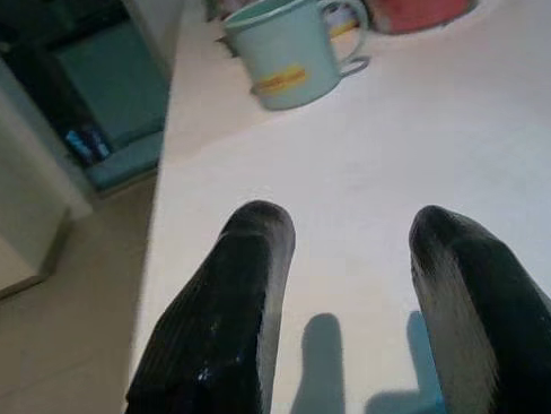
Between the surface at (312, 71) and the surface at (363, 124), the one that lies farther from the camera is the surface at (312, 71).
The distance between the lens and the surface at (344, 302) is 19 centimeters.
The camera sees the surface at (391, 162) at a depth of 26 centimeters.
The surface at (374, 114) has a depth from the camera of 32 centimeters.
